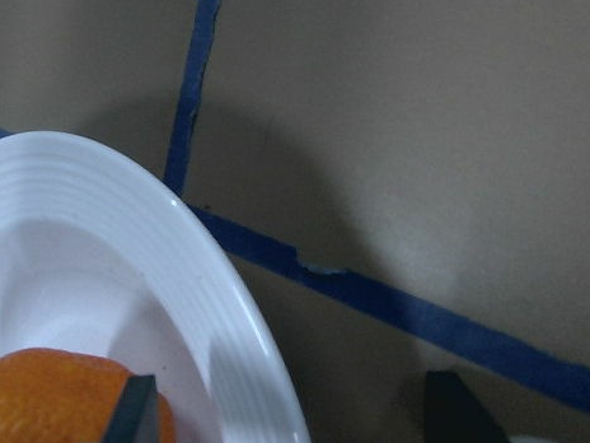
**How far to the side of the end effector does the plate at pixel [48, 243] lie?**
3.2 inches left or so.

**How far from the camera would you say the plate is?**
8.3 inches from the camera.

**Which direction along the image's vertical axis must the gripper shift to point at the plate?**
Up in the wrist-cam view.

